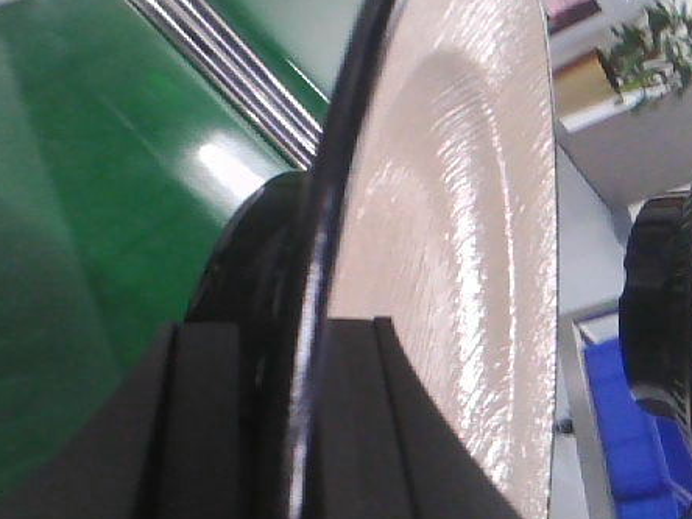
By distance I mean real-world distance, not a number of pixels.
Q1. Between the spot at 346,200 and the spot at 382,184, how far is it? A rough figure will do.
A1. 8 cm.

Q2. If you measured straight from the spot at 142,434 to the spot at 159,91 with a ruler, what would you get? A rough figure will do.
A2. 49 cm.

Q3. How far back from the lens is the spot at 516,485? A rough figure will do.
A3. 24 cm.

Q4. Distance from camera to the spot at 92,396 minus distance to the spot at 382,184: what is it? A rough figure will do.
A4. 23 cm.

